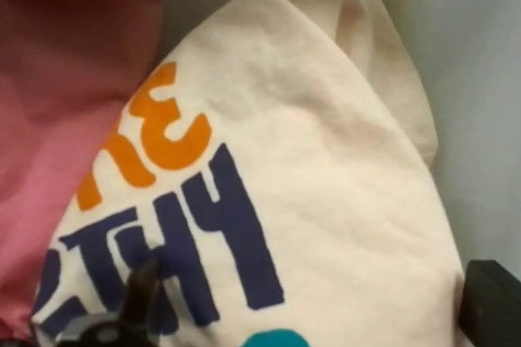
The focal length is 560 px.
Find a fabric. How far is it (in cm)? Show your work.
Pixel: (257, 181)
Opposite edges: (53, 239), (431, 179)
Apparent size = √((431 − 53)² + (239 − 179)²) = 383 px
True size ≈ 11.7 cm
Distance = focal length × true size ÷ apparent size = 560 × 11.7 ÷ 383 = 17.1 cm
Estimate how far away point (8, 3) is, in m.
0.205
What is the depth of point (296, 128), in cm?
16.9
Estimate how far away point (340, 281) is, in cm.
15.4
